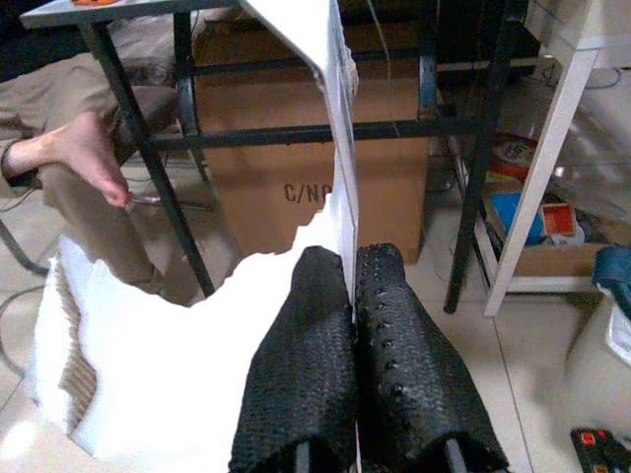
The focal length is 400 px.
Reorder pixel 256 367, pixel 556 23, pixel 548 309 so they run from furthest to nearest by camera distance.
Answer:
pixel 548 309, pixel 556 23, pixel 256 367

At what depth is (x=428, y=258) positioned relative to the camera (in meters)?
1.004

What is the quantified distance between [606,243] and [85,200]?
998 millimetres

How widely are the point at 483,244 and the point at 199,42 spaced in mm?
713

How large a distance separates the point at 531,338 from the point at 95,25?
3.129 ft

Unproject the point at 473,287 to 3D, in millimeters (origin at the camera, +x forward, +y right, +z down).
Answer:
(929, 368, 124)

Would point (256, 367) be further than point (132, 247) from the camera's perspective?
No

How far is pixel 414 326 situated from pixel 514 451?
79.9 centimetres

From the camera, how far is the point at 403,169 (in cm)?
79.9

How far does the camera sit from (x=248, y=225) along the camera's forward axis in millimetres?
974

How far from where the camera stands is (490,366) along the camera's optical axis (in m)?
0.801

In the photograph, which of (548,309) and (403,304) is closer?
(403,304)

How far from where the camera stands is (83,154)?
0.644 metres

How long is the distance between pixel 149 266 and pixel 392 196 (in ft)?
1.739

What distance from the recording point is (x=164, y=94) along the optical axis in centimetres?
97.0

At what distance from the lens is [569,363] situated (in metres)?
0.744

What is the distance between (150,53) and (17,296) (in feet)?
2.562

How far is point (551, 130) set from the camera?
571mm

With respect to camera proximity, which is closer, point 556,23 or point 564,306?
point 556,23

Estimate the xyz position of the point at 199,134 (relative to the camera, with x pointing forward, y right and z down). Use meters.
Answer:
(0.680, -0.198, -0.169)

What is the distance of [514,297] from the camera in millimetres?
899

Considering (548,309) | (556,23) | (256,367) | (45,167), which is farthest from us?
(548,309)

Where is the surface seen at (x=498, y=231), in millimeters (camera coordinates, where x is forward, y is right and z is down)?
(842, 386, -6)
